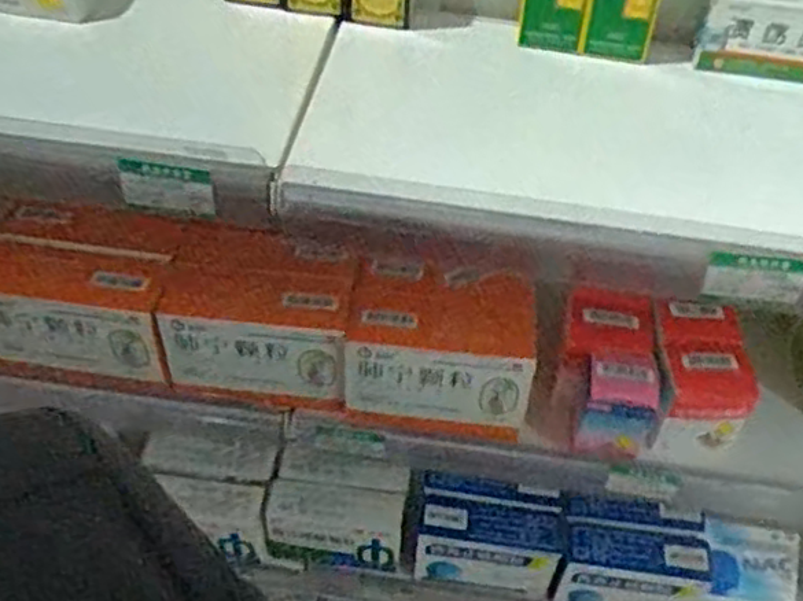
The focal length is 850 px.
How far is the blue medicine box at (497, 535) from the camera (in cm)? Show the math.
Opposite edges: (415, 524), (563, 548)
Actual span ~ 16.4 cm
Span in the image = sqrt((563 - 415)**2 + (548 - 524)**2) = 150 px
Depth = focal length * actual span / span in the image = 850 * 16.4 / 150 = 92.9 cm
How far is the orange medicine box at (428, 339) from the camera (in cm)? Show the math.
Opposite edges: (344, 350), (537, 350)
Actual span ~ 15.9 cm
Span in the image = 537 - 344 = 193 px
Depth = focal length * actual span / span in the image = 850 * 15.9 / 193 = 70.0 cm
